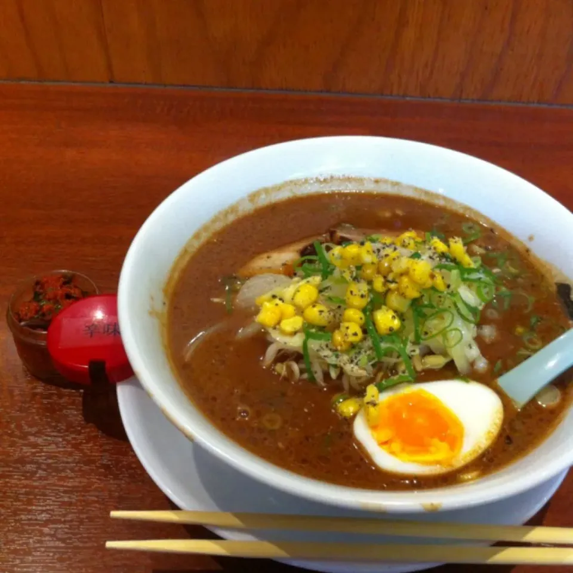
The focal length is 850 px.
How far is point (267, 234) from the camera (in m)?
0.417
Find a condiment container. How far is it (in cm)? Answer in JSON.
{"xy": [38, 329], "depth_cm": 37.2}
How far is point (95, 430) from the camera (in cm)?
36.3
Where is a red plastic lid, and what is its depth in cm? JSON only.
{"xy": [88, 341], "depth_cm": 35.3}
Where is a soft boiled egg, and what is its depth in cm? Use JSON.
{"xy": [430, 427], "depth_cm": 33.6}
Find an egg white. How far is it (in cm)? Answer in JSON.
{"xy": [467, 410], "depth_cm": 34.0}
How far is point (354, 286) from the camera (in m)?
0.345
